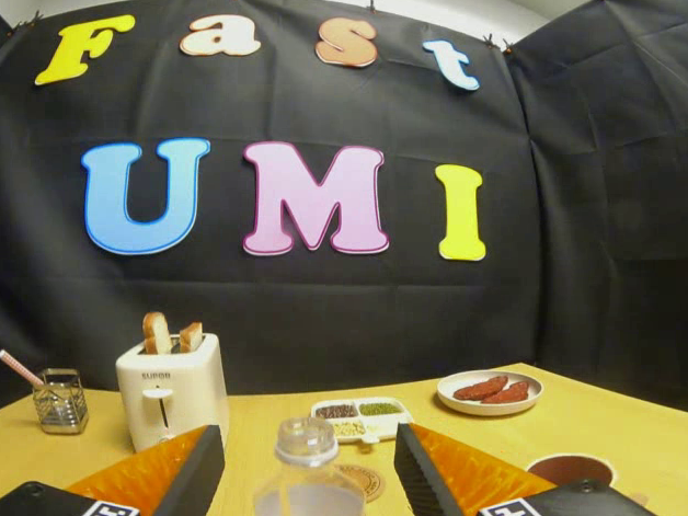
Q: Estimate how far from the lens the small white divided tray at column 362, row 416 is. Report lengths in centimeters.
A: 49.1 cm
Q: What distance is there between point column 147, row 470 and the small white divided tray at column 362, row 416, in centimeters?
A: 45.8 cm
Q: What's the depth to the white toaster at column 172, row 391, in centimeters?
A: 32.5 cm
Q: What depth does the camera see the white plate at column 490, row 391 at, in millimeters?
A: 552 mm
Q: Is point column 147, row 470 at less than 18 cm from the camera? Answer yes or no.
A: Yes
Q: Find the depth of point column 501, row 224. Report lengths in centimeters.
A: 97.0 cm
